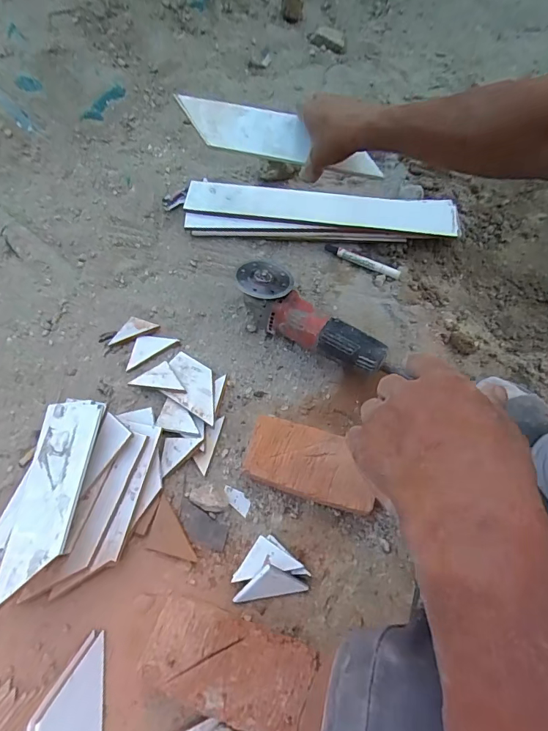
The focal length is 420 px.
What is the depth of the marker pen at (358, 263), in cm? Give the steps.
Edges: (325, 248), (400, 276)
Physical size parallel to the image plane ≈ 14.6 cm
Size in the image = √((400 − 325)² + (276 − 248)²) = 80 px
Depth = focal length × physical size / size in the image = 420 × 14.6 / 80 = 76.7 cm
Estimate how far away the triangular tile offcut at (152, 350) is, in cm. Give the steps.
Edges: (125, 370), (178, 339)
Physical size parallel to the image plane ≈ 10.0 cm
Size in the image = √((178 − 125)² + (370 − 339)²) = 61 px
Depth = focal length × physical size / size in the image = 420 × 10.0 / 61 = 68.9 cm
